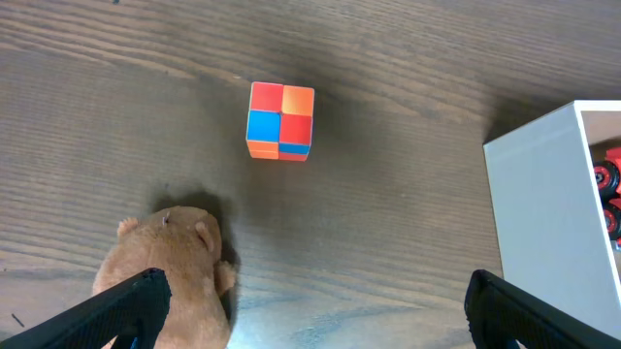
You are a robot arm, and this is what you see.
Q1. With the origin at the brown furry plush toy and x increasing to the left in the image, is the cube at [278, 132]'s x coordinate positive or negative?
A1. Negative

Q2. In the camera image, which way should you move to go from the cube at [278, 132] toward the brown furry plush toy, right or left?
A2. Left

Q3. Cropping slivers off the image's upper edge, which object is lost sooner, the brown furry plush toy or the cube at [278, 132]?
A3. The cube

